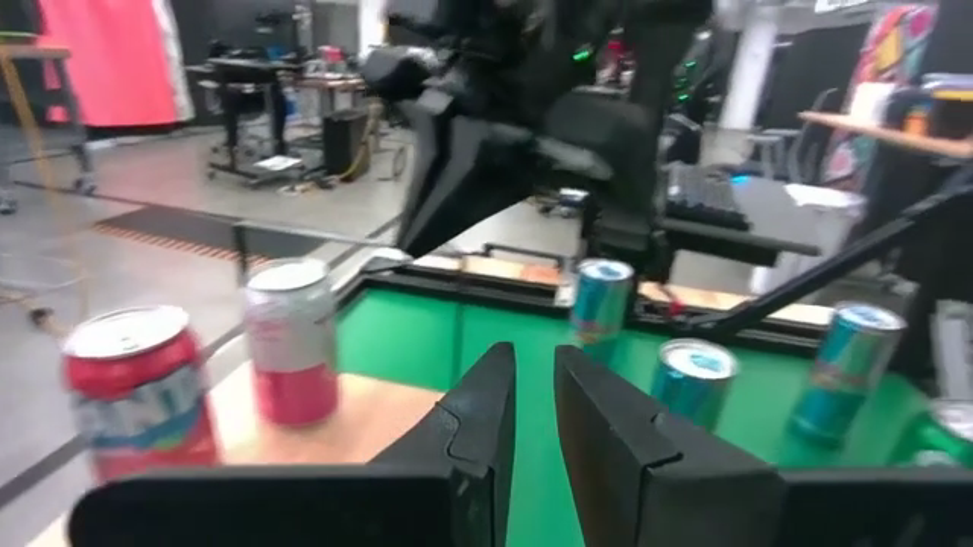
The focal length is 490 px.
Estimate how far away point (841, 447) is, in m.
0.475
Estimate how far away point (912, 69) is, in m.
3.110
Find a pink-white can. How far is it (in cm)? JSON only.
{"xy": [289, 316], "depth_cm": 34.8}
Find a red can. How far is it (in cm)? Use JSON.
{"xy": [133, 363], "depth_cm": 25.8}
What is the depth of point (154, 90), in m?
4.715
